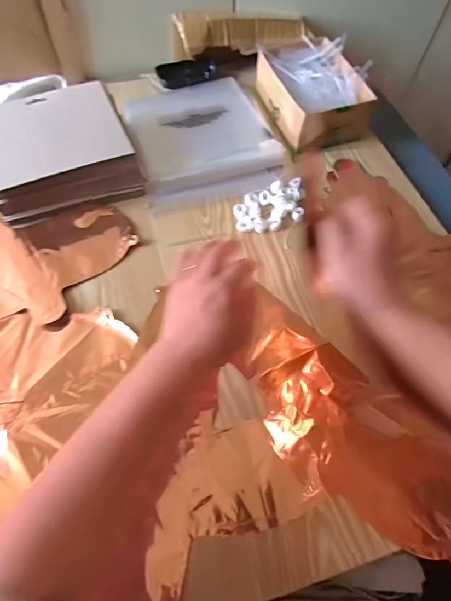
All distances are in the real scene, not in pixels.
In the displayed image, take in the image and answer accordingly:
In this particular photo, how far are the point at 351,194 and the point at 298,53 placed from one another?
11.08 inches

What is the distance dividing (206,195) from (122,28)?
1.141ft

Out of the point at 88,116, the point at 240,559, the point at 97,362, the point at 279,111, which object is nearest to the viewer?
the point at 240,559

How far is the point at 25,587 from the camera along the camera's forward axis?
0.213 m

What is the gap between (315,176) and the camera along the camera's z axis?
577 mm

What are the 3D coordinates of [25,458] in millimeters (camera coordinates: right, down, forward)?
(-203, 161, 374)

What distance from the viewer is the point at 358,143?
0.609 metres

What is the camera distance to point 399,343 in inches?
10.67

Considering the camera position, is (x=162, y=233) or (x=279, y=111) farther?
(x=279, y=111)

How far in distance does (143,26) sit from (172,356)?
62.8 centimetres

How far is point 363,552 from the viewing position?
0.341 m

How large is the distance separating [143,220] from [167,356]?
11.12 inches

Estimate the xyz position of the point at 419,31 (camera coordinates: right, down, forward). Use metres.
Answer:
(0.457, -0.634, 0.866)

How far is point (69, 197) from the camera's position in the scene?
514mm

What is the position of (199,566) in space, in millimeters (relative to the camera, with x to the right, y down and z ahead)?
(-24, 241, 333)

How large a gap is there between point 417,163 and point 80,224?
0.581 m

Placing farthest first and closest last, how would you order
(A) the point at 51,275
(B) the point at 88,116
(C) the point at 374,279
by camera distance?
(B) the point at 88,116
(A) the point at 51,275
(C) the point at 374,279

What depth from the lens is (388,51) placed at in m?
0.944

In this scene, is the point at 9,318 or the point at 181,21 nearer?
the point at 9,318

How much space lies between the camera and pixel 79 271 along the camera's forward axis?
482 millimetres

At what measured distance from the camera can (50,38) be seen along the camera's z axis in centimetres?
62.3

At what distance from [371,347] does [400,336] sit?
0.073 feet

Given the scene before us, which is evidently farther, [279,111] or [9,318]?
[279,111]
